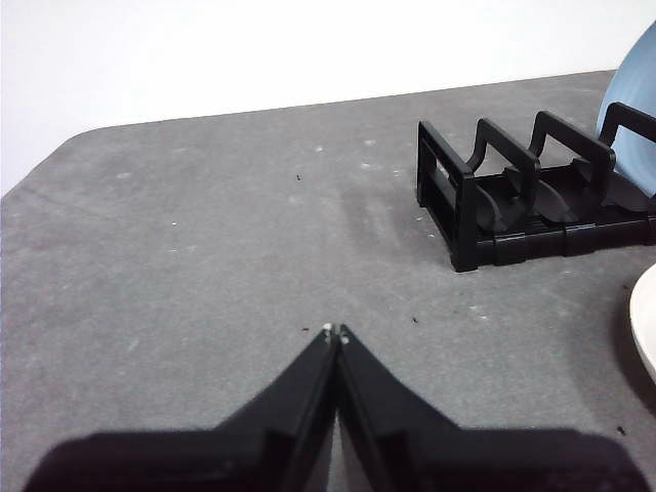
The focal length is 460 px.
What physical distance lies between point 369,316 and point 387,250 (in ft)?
0.26

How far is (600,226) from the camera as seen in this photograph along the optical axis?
1.123ft

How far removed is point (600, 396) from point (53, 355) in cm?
32.6

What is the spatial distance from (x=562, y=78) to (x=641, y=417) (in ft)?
2.13

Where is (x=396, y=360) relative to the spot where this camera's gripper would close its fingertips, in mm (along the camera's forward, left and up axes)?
(143, -36, -40)

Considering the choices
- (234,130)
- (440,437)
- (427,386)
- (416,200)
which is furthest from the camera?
(234,130)

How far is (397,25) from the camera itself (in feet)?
2.29

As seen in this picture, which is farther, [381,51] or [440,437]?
[381,51]

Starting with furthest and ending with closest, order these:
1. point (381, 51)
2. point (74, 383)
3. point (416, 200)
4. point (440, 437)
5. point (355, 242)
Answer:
point (381, 51) > point (416, 200) > point (355, 242) > point (74, 383) > point (440, 437)

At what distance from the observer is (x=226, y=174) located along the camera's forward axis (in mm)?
526

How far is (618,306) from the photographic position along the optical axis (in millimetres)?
298

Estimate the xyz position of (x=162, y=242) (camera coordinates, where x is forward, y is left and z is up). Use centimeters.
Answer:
(41.1, 15.3, 0.4)

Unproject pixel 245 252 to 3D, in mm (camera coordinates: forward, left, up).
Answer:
(386, 75, -5)

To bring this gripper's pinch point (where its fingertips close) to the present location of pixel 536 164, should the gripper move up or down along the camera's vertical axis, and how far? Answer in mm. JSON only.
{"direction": "up", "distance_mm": 83}

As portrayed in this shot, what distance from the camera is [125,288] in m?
0.36

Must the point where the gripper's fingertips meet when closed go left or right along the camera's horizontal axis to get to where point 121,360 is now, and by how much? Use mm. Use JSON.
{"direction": "left", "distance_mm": 135}

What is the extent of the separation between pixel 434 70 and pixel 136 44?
0.45 metres

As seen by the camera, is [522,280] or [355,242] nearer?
[522,280]

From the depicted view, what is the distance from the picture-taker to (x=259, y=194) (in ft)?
1.57

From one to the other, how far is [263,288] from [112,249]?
15.8 centimetres

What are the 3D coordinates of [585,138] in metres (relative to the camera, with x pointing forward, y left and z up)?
(0.339, -0.181, 0.078)

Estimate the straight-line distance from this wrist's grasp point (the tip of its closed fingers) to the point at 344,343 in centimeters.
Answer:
1.7

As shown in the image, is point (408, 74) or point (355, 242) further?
point (408, 74)

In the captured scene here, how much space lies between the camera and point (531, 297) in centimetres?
31.2

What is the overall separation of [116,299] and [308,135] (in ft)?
1.15

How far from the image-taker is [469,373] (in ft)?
0.86

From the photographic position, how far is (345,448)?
11.1 centimetres
